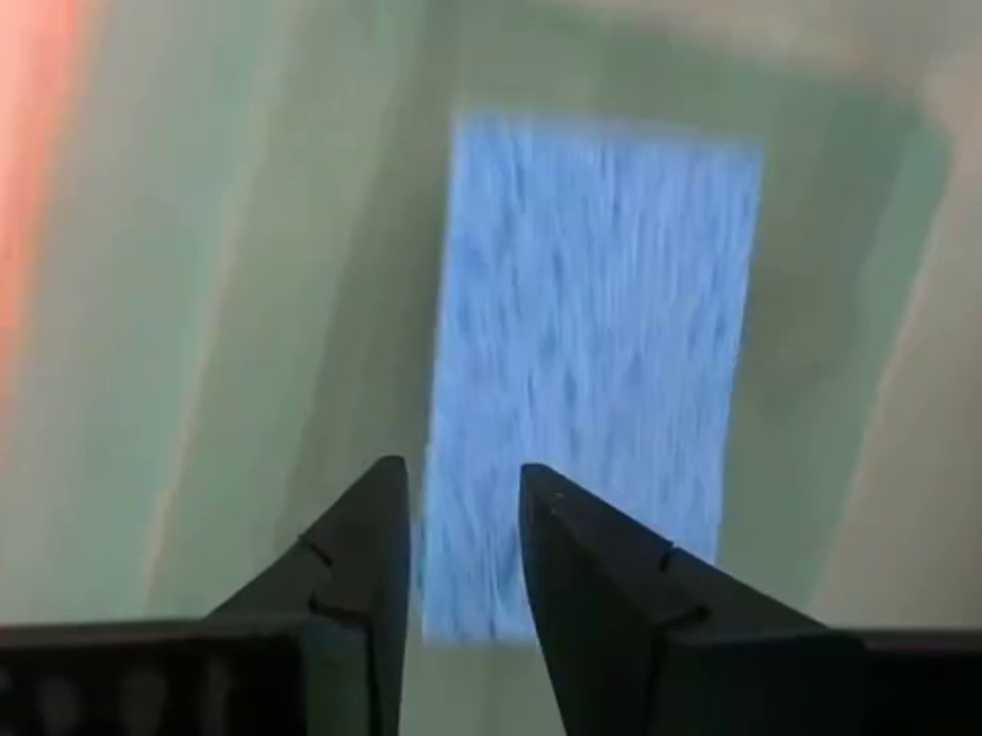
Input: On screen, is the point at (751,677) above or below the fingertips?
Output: below
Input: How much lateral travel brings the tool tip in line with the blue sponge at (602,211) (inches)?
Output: right 0.9 in
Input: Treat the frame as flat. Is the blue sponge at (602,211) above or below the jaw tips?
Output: above
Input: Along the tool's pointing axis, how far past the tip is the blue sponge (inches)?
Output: 1.0 in
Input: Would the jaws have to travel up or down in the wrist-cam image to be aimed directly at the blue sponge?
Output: up
